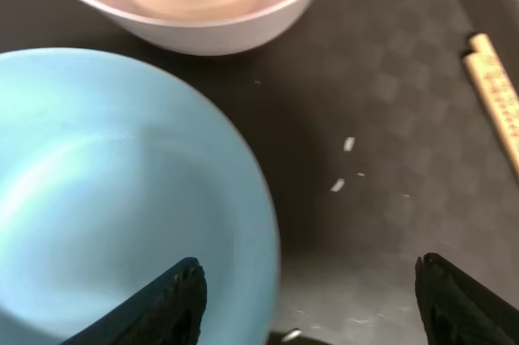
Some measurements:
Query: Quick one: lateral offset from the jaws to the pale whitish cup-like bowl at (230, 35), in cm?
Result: 2.6 centimetres to the left to line up with the pale whitish cup-like bowl at (230, 35).
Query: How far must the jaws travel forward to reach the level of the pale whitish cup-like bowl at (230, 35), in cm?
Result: About 5.7 centimetres along the axis.
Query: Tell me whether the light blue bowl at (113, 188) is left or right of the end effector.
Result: My answer: left.
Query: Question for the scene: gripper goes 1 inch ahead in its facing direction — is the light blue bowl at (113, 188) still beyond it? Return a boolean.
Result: true
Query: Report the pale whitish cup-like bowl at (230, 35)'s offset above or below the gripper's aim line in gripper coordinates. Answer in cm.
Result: For the arm to point straight at the pale whitish cup-like bowl at (230, 35), its up/down shift in the gripper's own frame is 5.5 centimetres up.
